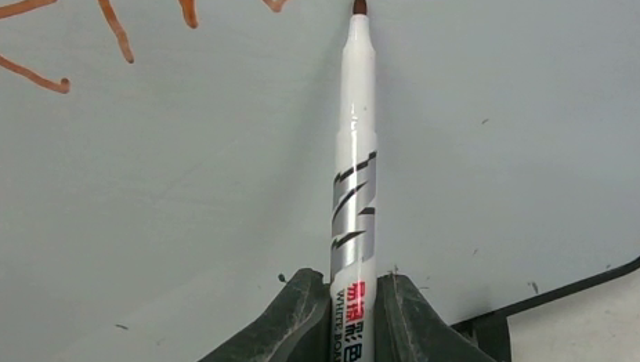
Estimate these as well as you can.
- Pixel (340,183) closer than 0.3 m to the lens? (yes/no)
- yes
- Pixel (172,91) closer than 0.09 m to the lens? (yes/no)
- no
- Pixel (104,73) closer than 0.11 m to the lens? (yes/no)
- no
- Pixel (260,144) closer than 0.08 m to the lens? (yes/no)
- no
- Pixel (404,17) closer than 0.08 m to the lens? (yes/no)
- no
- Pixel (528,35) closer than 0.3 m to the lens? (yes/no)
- yes
